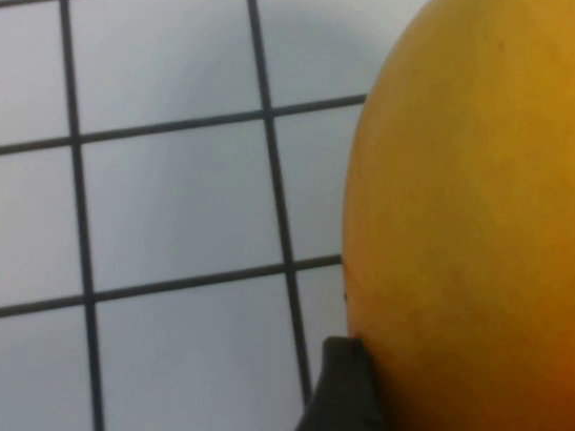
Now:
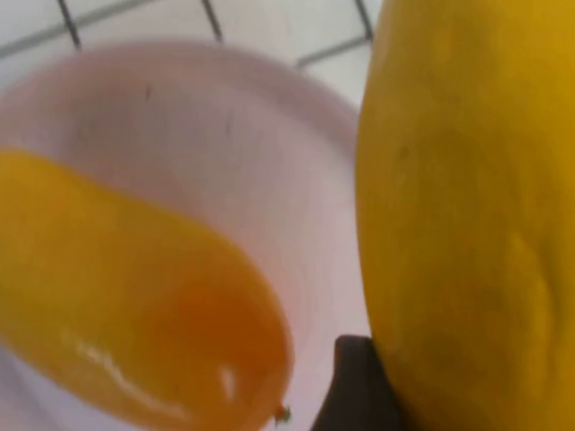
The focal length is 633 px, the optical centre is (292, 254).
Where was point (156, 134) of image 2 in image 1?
out of view
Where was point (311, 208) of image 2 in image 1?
out of view
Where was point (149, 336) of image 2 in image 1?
out of view
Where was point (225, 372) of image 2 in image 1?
out of view
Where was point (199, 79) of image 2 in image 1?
out of view
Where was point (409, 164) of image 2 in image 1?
moved
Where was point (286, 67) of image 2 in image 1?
out of view
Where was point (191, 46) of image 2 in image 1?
out of view
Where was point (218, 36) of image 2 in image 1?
out of view
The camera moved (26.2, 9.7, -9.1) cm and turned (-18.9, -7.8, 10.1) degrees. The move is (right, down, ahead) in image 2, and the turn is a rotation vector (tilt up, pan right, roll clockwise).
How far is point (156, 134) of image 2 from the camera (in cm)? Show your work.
Match in image 1: out of view, so can't triangulate
Depth by eye ≈ 23.7 cm
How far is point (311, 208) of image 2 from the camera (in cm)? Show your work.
Match in image 1: out of view, so can't triangulate
Depth by eye ≈ 23.2 cm
